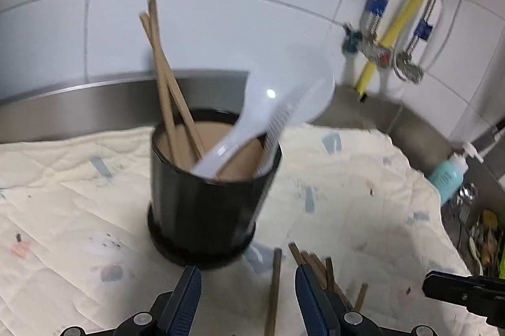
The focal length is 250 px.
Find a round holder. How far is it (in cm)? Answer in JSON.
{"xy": [201, 222], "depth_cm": 18.6}
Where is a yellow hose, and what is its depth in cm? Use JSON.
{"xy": [386, 42], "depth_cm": 33.4}
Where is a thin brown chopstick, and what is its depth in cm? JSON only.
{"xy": [271, 319], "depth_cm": 21.1}
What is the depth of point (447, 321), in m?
0.241
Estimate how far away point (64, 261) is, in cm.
19.0
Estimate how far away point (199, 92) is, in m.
0.278
